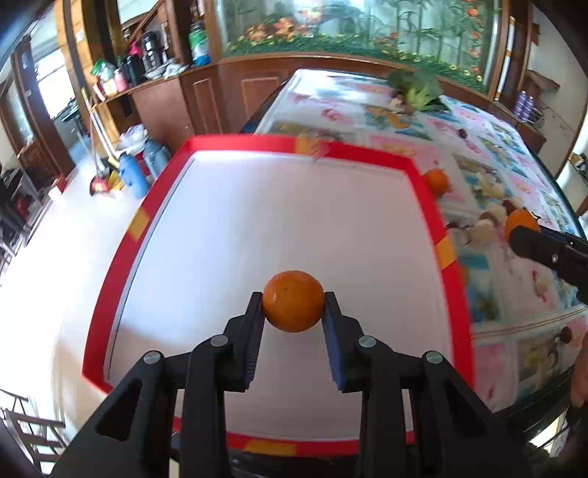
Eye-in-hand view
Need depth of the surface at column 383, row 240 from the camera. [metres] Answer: 0.182
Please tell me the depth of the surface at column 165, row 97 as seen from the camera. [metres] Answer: 1.005
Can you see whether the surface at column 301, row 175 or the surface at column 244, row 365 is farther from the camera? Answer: surface at column 301, row 175
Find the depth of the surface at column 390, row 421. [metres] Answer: 0.040
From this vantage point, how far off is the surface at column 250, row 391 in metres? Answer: 0.114
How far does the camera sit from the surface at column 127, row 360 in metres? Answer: 0.116
